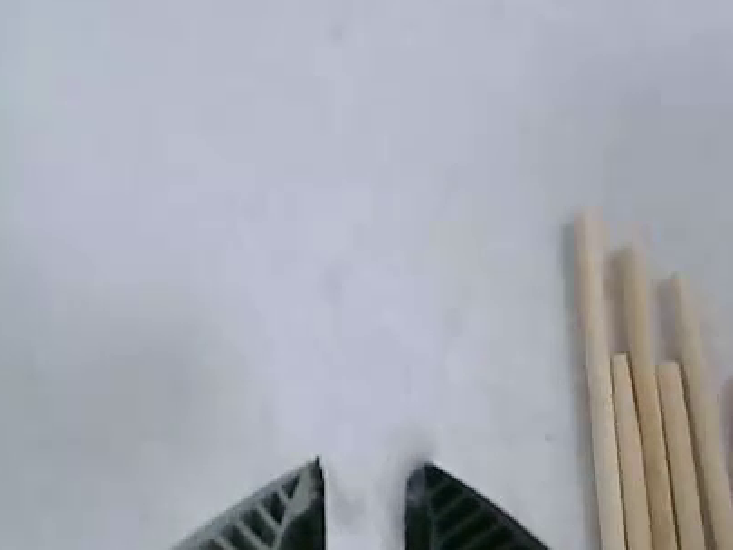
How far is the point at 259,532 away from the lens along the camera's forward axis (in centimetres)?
10.8

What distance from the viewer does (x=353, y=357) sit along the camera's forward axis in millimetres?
202

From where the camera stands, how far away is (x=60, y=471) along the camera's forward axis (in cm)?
20.3

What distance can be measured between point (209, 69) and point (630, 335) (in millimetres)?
129

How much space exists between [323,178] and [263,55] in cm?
3.8

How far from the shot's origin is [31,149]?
22.3cm

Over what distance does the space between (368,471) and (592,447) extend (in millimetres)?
54

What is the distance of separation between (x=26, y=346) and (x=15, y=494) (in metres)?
0.038

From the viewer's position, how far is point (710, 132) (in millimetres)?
207

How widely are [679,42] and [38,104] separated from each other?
169mm

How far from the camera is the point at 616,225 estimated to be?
0.204 meters

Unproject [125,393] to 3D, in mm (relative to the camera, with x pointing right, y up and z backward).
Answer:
(-61, -30, -206)

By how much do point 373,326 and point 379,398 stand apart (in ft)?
0.060

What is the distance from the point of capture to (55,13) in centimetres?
23.2

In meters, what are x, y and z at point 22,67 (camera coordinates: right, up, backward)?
(-0.094, 0.056, -0.229)

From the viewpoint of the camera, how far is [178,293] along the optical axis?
0.210m

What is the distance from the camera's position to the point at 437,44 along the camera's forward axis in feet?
0.720

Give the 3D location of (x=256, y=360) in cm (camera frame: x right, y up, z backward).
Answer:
(-2.8, -2.2, -20.5)
